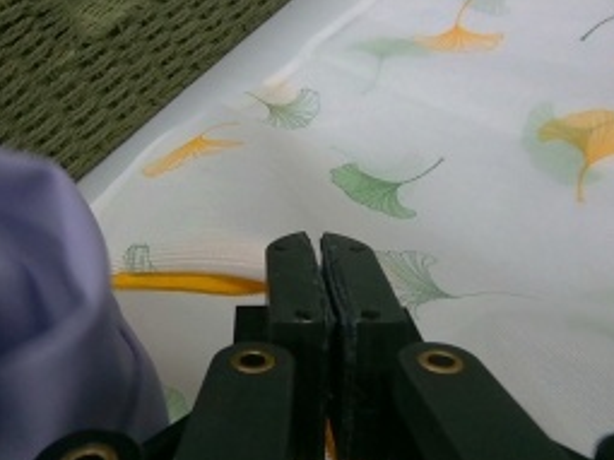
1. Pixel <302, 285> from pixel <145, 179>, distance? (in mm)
262
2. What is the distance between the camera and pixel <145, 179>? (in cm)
32.7
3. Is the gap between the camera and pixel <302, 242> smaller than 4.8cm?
no
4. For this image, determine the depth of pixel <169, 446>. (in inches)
2.5
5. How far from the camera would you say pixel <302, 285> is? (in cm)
8.9
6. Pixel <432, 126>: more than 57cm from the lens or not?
no
